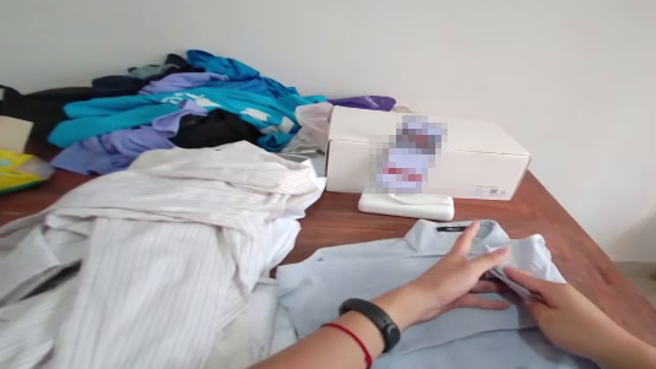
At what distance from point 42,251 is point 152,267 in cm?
8.6

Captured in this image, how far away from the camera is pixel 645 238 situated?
4.209 feet

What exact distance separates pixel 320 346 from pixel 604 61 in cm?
119.4

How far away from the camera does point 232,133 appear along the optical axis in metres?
0.773

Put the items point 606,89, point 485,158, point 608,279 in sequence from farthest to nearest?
1. point 606,89
2. point 485,158
3. point 608,279

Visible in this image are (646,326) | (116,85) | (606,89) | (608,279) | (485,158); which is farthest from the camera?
(606,89)

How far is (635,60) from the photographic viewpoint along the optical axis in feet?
2.986

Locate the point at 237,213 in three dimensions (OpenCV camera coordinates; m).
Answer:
(-0.093, 0.042, 0.465)

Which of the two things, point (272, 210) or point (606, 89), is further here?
point (606, 89)

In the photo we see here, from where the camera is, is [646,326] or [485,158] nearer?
[646,326]

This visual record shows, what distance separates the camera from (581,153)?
113.3cm

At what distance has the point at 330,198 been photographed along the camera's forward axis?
26.23 inches

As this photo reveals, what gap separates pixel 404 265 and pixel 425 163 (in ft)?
0.713

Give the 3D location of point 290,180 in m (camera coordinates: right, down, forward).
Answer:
(-0.041, -0.006, 0.507)

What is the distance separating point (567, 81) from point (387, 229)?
89.3cm

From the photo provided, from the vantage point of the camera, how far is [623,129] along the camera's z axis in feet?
3.431

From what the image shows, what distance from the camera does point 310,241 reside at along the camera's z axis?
1.722 feet

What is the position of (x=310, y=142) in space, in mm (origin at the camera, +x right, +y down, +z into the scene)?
(-27, -109, 776)

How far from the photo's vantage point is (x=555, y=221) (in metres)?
0.585

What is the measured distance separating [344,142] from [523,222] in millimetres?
346

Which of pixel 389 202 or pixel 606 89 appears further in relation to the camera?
pixel 606 89

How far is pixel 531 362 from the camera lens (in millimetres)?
333

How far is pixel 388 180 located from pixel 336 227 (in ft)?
0.383
